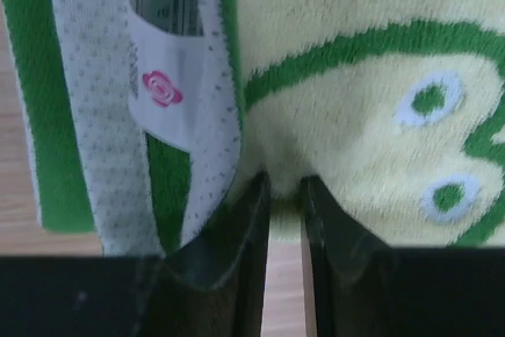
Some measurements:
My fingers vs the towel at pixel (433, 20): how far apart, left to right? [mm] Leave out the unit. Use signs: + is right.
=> 40
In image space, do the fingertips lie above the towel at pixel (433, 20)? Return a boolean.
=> false
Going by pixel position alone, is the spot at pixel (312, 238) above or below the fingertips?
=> below
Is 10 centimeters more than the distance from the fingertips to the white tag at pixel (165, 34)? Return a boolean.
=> true
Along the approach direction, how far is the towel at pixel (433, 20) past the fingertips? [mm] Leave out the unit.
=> 19
